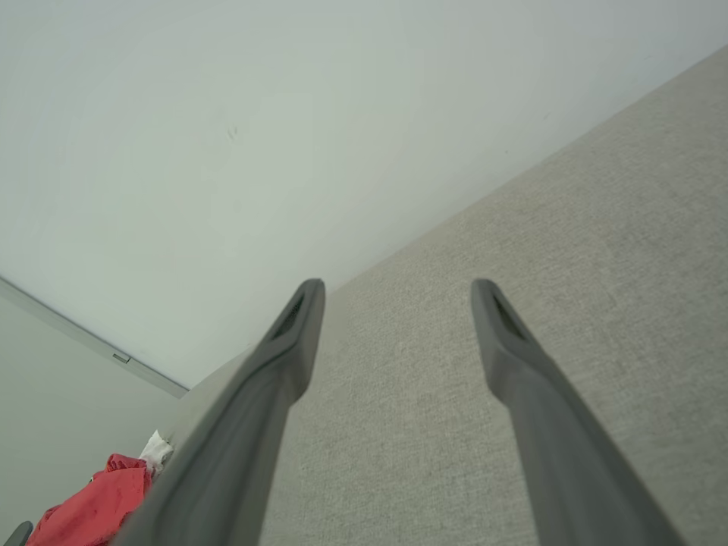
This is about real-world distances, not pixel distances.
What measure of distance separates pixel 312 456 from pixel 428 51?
492 mm

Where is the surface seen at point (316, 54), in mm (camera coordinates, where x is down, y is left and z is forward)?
(-297, 64, 506)

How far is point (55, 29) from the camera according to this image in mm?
537

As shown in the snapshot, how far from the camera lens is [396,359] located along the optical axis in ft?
1.003

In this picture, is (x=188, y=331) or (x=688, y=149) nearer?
(x=688, y=149)

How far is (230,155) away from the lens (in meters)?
0.610

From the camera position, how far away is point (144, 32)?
1.722 feet

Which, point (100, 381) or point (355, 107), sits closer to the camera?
point (355, 107)

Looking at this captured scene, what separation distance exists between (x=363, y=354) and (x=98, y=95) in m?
0.590

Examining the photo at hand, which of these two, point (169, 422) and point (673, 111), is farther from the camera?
point (169, 422)

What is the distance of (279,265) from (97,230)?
0.357 metres

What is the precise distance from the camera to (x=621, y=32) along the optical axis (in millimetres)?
431

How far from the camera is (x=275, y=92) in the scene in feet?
1.782

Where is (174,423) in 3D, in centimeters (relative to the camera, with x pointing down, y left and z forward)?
(24.3, 30.4, 61.9)

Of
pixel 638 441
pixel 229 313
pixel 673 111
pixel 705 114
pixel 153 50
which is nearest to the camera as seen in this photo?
pixel 638 441

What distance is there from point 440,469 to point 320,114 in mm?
498

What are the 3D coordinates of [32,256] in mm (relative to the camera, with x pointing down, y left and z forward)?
(-34, 694, 810)

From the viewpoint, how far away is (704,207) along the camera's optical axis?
0.200 m

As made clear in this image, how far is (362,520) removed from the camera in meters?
0.226

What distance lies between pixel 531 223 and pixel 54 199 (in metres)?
0.829

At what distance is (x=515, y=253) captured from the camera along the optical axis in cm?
29.2

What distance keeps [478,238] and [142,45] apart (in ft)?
1.786

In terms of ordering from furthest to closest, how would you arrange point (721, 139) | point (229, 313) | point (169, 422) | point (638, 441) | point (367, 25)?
point (229, 313), point (169, 422), point (367, 25), point (721, 139), point (638, 441)
